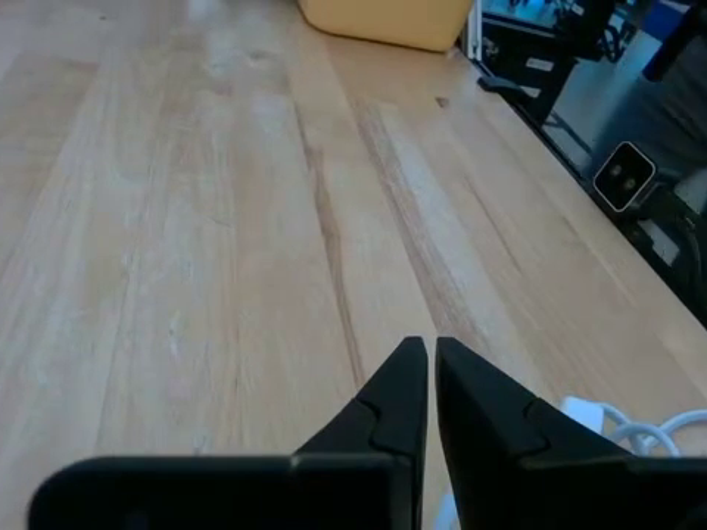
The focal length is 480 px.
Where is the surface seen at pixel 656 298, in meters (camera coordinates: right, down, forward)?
(0.193, 0.021, 0.291)

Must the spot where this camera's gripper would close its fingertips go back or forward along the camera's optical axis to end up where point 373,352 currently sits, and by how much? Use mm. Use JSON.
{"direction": "forward", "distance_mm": 106}

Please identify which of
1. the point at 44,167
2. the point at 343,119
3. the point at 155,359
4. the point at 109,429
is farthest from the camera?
the point at 343,119

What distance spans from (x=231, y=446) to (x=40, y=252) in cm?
12.9

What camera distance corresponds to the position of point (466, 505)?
0.264ft

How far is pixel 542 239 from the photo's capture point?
0.313 metres

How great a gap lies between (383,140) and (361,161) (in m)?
0.042

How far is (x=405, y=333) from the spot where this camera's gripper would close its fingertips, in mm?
119

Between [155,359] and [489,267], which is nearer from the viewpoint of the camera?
[155,359]

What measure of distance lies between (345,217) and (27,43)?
27.9 cm

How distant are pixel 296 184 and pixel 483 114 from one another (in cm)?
24.6

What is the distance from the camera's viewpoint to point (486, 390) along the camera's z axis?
7.6 cm

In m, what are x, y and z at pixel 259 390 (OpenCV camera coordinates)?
(-0.037, 0.050, 0.190)

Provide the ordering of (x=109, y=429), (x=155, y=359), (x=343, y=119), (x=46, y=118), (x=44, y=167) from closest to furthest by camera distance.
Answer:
(x=109, y=429) < (x=155, y=359) < (x=44, y=167) < (x=46, y=118) < (x=343, y=119)

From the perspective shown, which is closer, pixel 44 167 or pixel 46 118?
pixel 44 167

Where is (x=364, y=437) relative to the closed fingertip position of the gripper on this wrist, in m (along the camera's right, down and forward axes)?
(-0.016, 0.002, -0.046)

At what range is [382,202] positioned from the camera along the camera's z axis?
0.307 meters

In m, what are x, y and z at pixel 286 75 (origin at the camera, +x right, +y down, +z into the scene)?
(-0.058, -0.165, 0.420)

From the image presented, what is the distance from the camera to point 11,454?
156 mm

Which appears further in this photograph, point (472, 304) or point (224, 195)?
point (224, 195)

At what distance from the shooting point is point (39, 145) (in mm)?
277

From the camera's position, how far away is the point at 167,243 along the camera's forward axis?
9.44 inches

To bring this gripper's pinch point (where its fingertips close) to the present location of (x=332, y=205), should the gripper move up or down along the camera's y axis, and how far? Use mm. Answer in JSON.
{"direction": "up", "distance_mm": 56}

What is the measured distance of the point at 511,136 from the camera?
1.420 ft

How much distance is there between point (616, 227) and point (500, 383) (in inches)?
12.65

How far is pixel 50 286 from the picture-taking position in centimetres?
20.7
